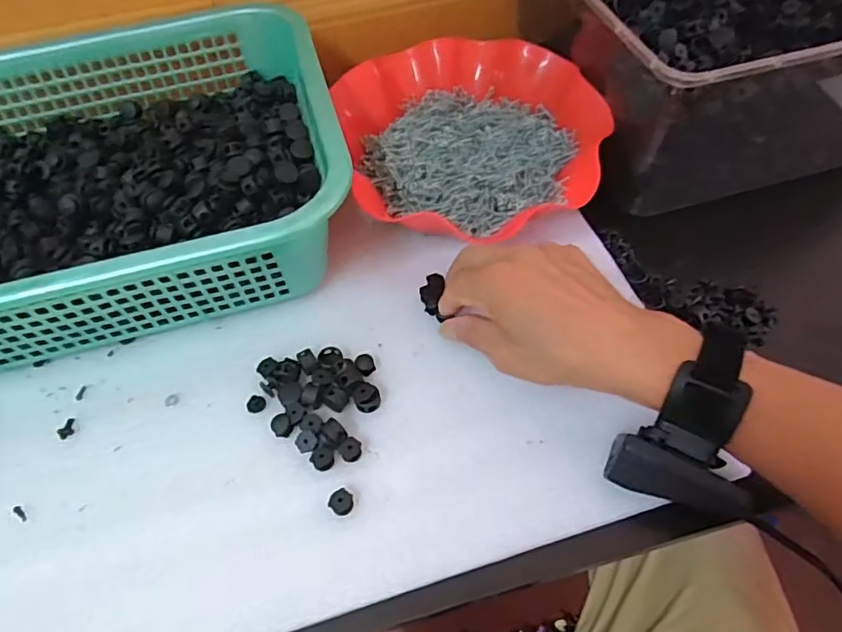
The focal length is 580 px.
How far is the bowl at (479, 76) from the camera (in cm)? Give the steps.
Edge pixels: (341, 128), (613, 128)
True span ≈ 22.2 cm
Span in pixels = 613 − 341 = 272 px
Depth = focal length × true span / span in pixels = 580 × 22.2 / 272 = 47.3 cm
